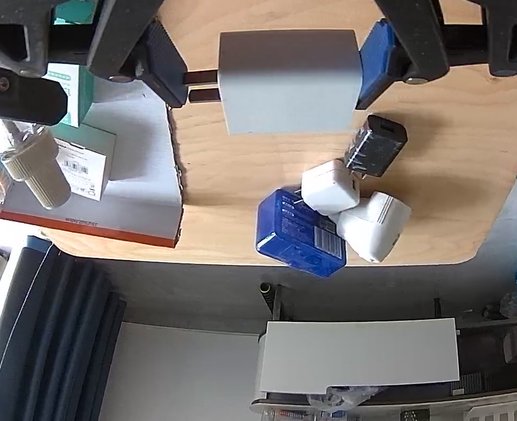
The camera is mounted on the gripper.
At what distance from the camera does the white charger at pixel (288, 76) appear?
0.120m
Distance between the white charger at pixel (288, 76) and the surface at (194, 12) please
0.155m
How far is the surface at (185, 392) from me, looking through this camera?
1.549m
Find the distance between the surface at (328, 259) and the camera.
0.372m
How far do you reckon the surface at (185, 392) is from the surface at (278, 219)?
1.444m
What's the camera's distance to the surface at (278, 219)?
0.357m
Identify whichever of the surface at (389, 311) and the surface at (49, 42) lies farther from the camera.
the surface at (389, 311)
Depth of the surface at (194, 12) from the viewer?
0.238m
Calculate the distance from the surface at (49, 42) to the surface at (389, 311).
1.605m
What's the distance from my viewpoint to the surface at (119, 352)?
1.688m
